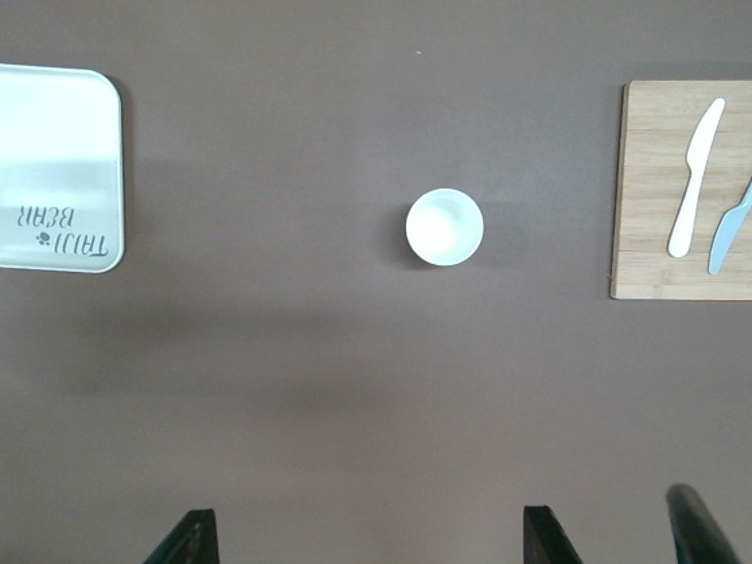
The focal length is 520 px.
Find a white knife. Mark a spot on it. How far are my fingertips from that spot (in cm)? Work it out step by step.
Where the fingertips would meet: pixel (369, 514), depth ≈ 16.4 cm
White knife: pixel (701, 142), depth ≈ 56.6 cm
Forward = object depth − fingertip depth = 56.6 − 16.4 = 40.2 cm
Right of the fingertips ≈ 33.8 cm
Down from the fingertips ≈ -26.1 cm
Distance = √(forward² + right² + down²) = √(40.2² + 33.8² + (-26.1)²) = 58.6 cm
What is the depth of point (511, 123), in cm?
58.0
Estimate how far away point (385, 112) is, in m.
0.578
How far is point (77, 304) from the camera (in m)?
0.614
